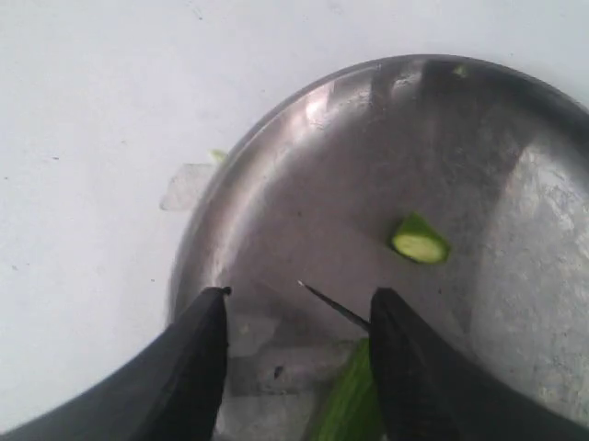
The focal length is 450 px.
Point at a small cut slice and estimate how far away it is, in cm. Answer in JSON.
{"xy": [419, 242], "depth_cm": 19.0}
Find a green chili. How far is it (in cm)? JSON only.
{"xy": [354, 404], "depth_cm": 16.7}
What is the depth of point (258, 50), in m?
0.211
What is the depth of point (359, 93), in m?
0.208
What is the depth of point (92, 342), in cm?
17.2
